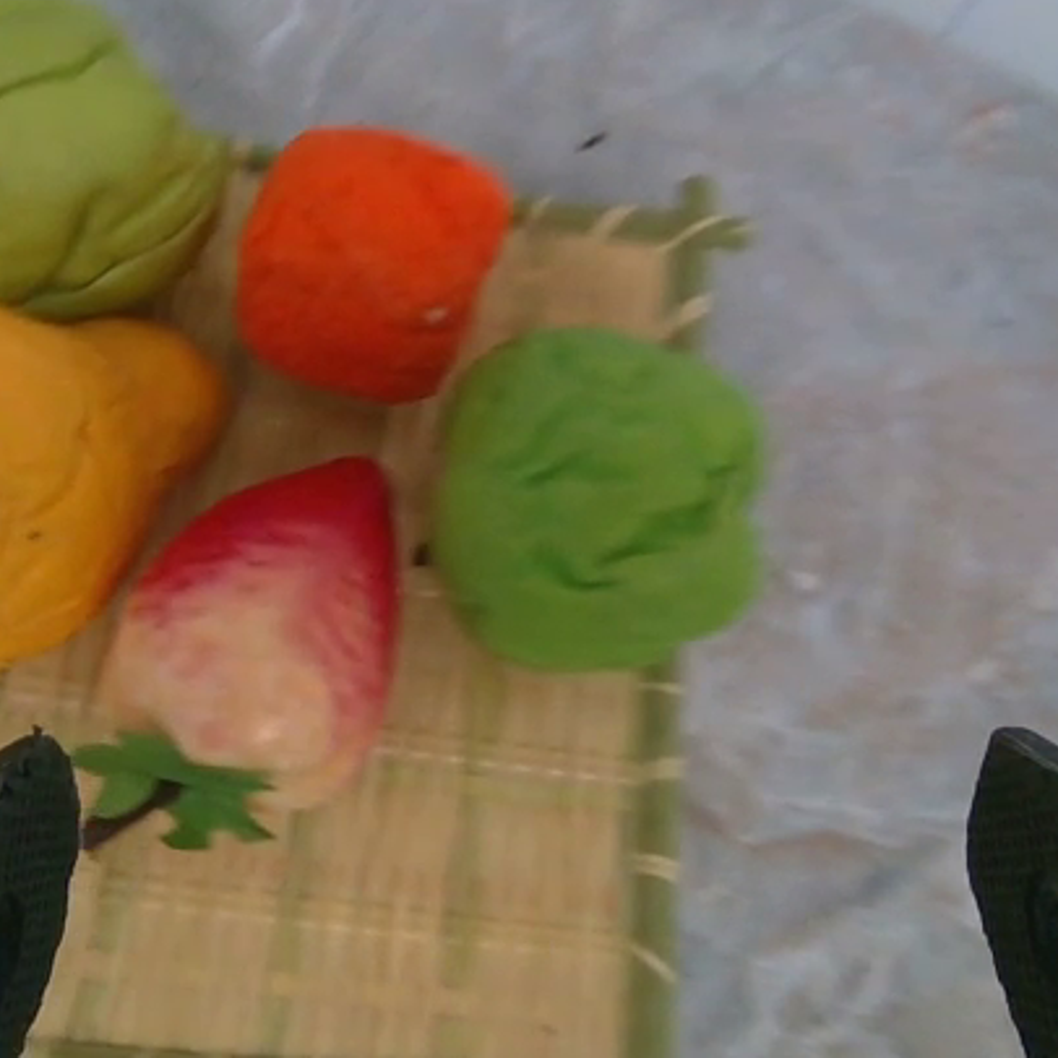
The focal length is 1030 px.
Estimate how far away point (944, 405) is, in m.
0.296
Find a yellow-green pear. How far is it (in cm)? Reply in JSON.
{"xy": [32, 147], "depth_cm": 18.8}
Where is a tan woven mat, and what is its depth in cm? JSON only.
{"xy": [462, 853], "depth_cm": 21.4}
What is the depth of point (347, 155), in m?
0.207
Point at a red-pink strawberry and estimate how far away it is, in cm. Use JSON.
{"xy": [267, 621], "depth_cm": 16.7}
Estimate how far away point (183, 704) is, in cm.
16.3
